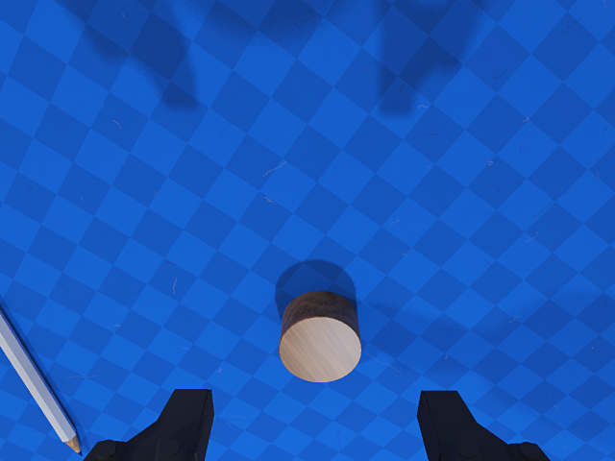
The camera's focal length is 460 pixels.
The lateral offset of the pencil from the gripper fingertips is 13.5 centimetres left.
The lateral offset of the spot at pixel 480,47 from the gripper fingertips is 6.0 centimetres right.
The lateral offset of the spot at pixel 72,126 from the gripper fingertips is 9.4 centimetres left.
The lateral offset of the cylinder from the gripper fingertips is 0.3 centimetres right.
